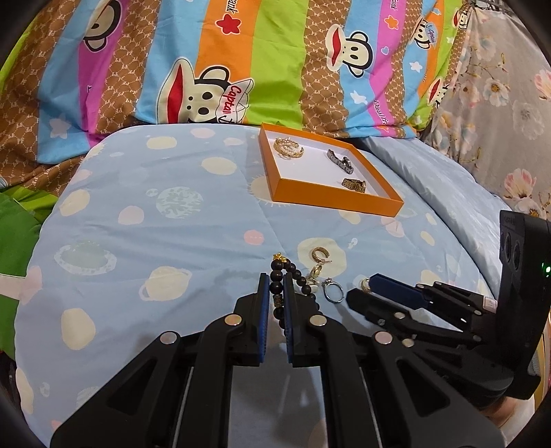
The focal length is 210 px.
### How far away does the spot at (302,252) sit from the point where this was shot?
About 0.204 metres.

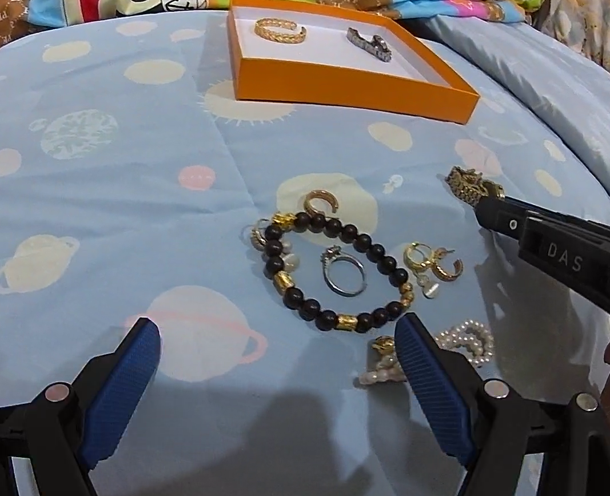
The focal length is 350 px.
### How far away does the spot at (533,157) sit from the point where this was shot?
About 0.282 metres.

